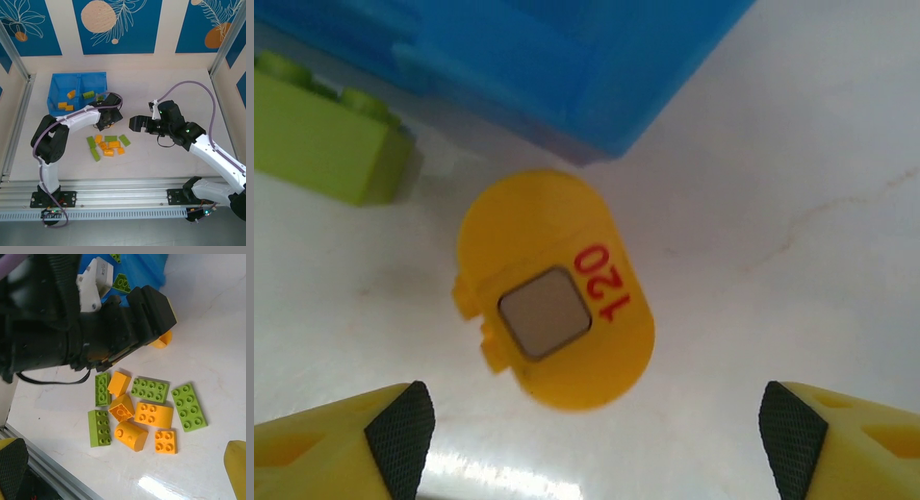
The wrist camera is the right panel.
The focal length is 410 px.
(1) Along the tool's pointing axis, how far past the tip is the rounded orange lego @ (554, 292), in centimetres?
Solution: 1.6 centimetres.
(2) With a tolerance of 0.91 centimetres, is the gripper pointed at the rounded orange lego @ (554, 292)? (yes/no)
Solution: No.
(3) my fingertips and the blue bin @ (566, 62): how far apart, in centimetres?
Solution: 7.1 centimetres.
